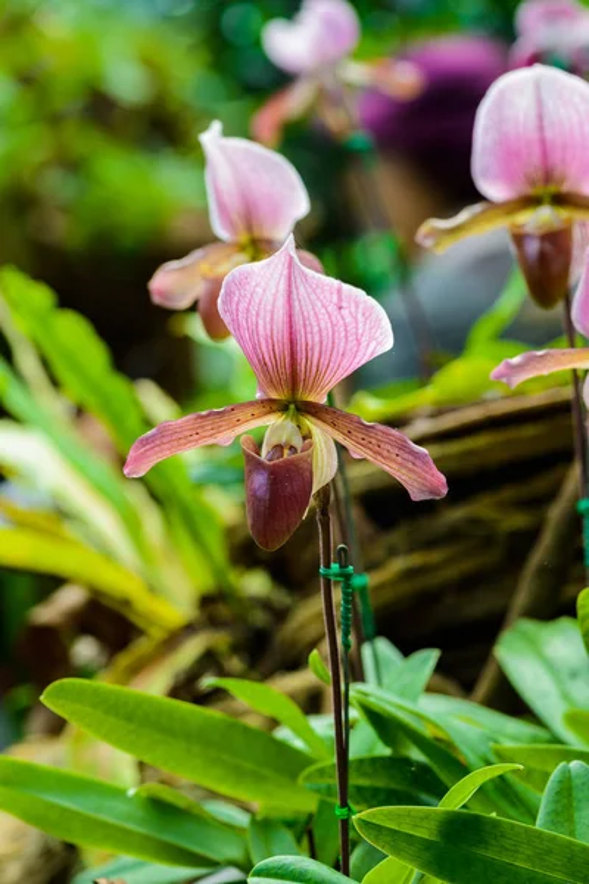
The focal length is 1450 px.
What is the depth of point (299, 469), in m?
0.395
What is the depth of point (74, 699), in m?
0.469
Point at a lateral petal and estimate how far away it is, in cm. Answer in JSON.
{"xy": [198, 432], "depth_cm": 41.0}
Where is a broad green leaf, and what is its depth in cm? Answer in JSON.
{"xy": [187, 741], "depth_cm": 48.8}
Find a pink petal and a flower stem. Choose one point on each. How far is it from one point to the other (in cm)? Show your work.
Pink petal: at (301, 326), depth ≈ 39.7 cm
Flower stem: at (333, 665), depth ≈ 42.0 cm
Offset in the image plane ≈ 9.7 cm
Depth offset = 42.0 - 39.7 = 2.3 cm
Total distance = √(offset in the image plane² + depth offset²) = √(9.7² + 2.3²) = 10.0 cm
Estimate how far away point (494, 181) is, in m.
0.488
